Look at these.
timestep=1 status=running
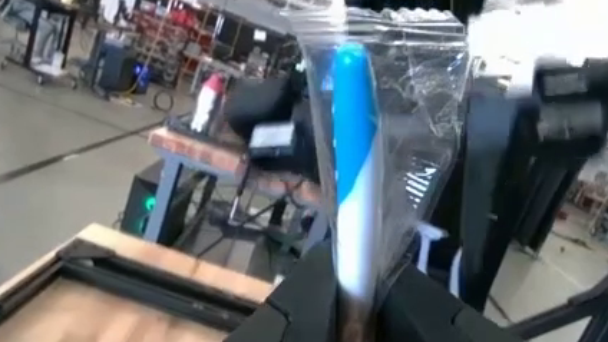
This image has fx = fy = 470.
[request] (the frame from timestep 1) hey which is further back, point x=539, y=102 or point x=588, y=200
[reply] point x=588, y=200
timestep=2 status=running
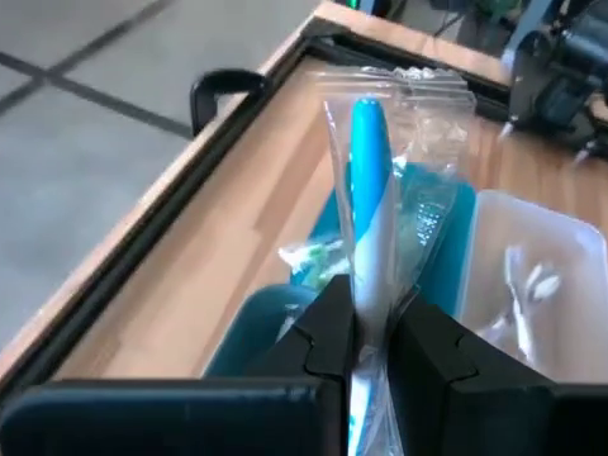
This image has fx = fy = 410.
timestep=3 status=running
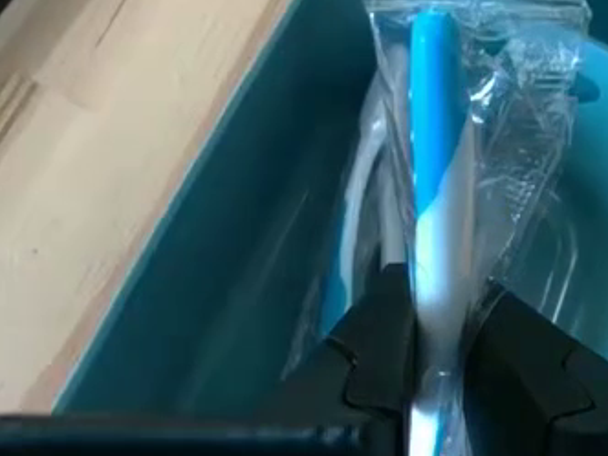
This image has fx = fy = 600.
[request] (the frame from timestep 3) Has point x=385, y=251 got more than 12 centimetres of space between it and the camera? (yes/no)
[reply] yes
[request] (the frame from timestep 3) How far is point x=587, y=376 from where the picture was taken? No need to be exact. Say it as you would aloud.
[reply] six centimetres
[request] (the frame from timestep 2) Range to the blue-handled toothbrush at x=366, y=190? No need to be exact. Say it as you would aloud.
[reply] eight centimetres
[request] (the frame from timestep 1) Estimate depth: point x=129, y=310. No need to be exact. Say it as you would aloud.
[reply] fifty-nine centimetres
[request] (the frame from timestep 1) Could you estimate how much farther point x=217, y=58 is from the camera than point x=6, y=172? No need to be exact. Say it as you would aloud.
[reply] two hundred six centimetres
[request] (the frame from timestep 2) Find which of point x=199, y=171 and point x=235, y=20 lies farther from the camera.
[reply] point x=235, y=20
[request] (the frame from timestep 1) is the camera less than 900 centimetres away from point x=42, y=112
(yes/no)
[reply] yes
